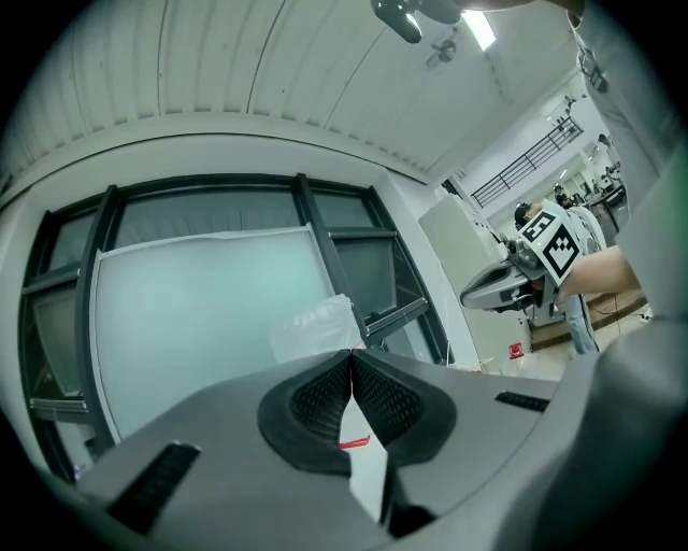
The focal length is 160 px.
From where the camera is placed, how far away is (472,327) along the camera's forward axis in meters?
1.170

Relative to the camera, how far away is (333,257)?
1.148 m

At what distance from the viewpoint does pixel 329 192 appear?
1.635 meters

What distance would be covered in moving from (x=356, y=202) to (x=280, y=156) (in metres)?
1.002

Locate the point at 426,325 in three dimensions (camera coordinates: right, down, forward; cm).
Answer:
(83.7, 54.3, 153.0)

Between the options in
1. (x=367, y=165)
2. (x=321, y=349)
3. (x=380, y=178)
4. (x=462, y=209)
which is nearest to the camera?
(x=321, y=349)

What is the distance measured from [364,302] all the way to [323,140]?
1515 mm

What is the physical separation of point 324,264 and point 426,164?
2377mm

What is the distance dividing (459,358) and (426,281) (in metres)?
0.846

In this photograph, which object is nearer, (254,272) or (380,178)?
(254,272)

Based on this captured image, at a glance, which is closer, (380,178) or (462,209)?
(462,209)

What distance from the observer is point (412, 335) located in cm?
157.7

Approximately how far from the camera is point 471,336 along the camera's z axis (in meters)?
1.182

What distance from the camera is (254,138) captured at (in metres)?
0.904

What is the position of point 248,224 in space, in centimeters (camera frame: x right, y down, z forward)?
(-73.0, -36.9, 110.1)

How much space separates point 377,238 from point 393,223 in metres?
0.373

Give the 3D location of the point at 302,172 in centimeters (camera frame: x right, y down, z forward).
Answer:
(-39.9, -94.4, 136.0)

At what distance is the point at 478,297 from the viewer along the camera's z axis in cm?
19.8

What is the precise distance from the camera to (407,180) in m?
1.939

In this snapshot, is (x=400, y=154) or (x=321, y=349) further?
(x=400, y=154)

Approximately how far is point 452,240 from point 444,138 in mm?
1698

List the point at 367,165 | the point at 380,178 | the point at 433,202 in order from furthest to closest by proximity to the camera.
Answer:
the point at 433,202 → the point at 380,178 → the point at 367,165

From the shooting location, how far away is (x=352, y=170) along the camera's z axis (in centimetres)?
155.3
